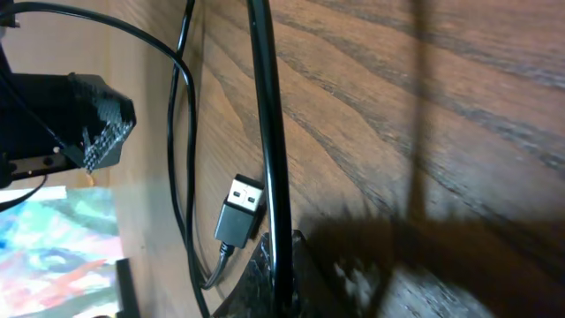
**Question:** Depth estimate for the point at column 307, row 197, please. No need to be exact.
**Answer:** Approximately 9cm.

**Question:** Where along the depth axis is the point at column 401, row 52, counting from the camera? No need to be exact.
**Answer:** Somewhere near 6cm.

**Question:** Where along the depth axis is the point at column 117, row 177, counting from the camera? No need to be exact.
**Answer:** 56cm, roughly.

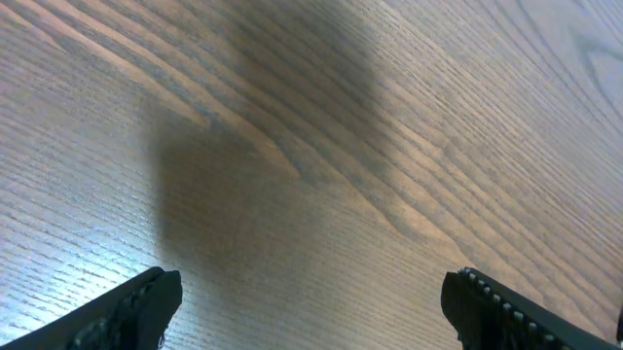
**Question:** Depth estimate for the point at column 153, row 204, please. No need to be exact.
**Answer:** Approximately 16cm.

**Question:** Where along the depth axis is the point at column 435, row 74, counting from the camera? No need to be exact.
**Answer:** Somewhere near 24cm.

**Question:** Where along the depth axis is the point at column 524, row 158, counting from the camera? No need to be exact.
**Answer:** 27cm, roughly.

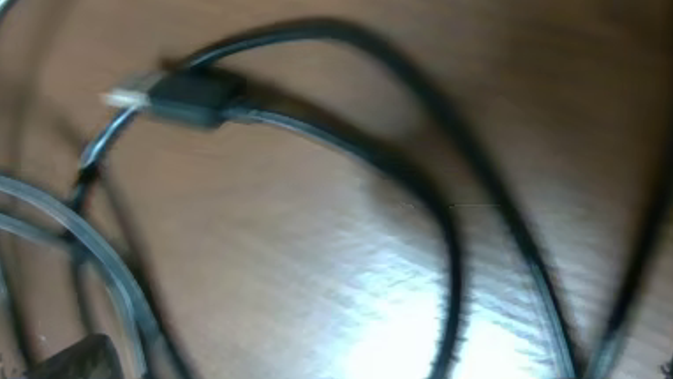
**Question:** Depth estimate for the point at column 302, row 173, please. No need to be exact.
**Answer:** Approximately 15cm.

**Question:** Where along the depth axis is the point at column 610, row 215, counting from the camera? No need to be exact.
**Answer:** Somewhere near 12cm.

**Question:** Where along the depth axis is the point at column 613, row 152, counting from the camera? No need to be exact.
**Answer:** 12cm, roughly.

